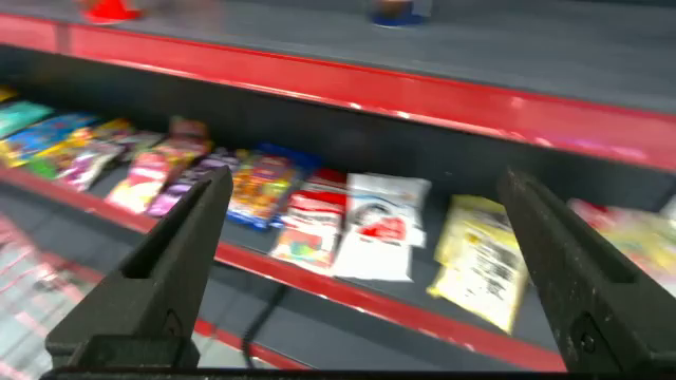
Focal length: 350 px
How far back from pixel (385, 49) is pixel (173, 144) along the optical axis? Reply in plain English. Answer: Depth difference is 56.5 cm.
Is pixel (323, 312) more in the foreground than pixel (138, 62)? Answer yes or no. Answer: no
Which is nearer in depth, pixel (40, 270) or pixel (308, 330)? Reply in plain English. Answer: Pixel (308, 330) is closer to the camera.
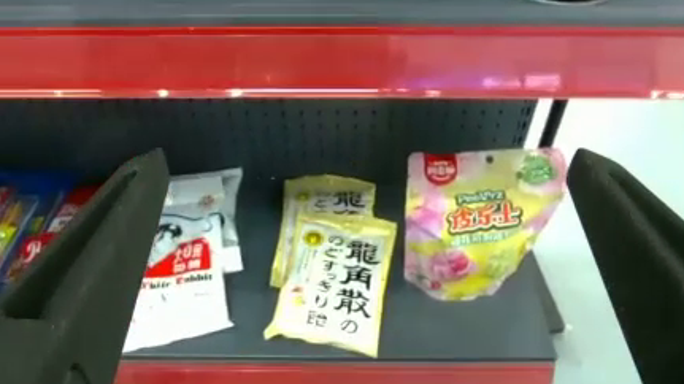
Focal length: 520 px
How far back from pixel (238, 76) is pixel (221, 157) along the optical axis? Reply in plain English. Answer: Depth difference is 47.7 cm.
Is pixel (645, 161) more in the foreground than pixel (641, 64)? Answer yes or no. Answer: no
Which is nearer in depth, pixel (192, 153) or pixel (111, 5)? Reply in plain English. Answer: Pixel (111, 5) is closer to the camera.
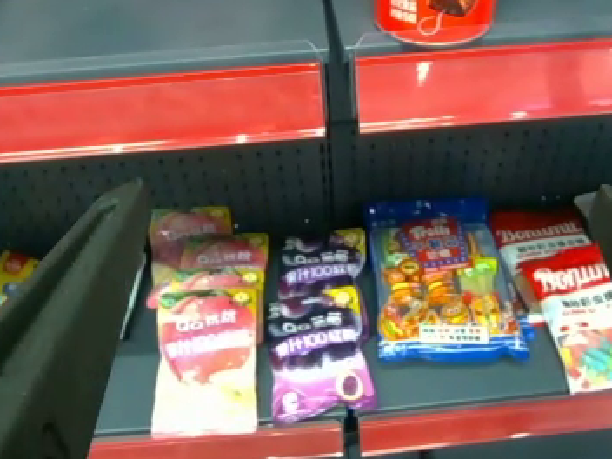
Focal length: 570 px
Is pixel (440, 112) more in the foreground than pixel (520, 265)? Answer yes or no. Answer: yes
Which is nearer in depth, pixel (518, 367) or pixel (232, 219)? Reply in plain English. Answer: Pixel (518, 367) is closer to the camera.
